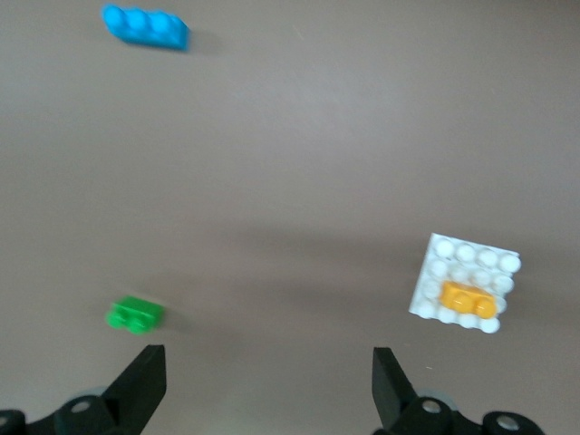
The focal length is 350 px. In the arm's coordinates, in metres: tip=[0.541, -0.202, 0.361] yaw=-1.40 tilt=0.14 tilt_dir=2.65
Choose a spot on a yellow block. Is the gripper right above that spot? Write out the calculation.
Yellow block: pixel (462, 298)
Where the gripper would land: (307, 213)
Error right in the picture ≈ 0.215 m
Error up in the picture ≈ -0.109 m
Picture right, in the arm's axes = (cos(yaw), sin(yaw)) = (cos(-1.40), sin(-1.40)) = (0.170, -0.985)
Picture up, in the arm's axes = (-sin(yaw), cos(yaw)) = (0.985, 0.170)
Move = error right × picture right + error up × picture up = 0.215 × (0.170, -0.985) + (-0.109) × (0.985, 0.170) = (-0.071, -0.230) m
Goal = tip + move = (0.541, -0.202) + (-0.071, -0.230) = (0.470, -0.432) m
Length of the move = √((-0.071)² + (-0.230)²) = 0.241 m
Lined up (within 0.02 m)? 0.241 ≥ 0.02, so no
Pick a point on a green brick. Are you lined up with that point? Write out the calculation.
Green brick: pixel (131, 313)
Where the gripper would land: (307, 213)
Error right in the picture ≈ -0.266 m
Error up in the picture ≈ -0.144 m
Picture right, in the arm's axes = (cos(yaw), sin(yaw)) = (cos(-1.40), sin(-1.40)) = (0.170, -0.985)
Picture up, in the arm's axes = (-sin(yaw), cos(yaw)) = (0.985, 0.170)
Move = error right × picture right + error up × picture up = -0.266 × (0.170, -0.985) + (-0.144) × (0.985, 0.170) = (-0.187, 0.238) m
Goal = tip + move = (0.541, -0.202) + (-0.187, 0.238) = (0.354, 0.036) m
Length of the move = √((-0.187)² + 0.238²) = 0.303 m
Lined up (within 0.02 m)? 0.303 ≥ 0.02, so no
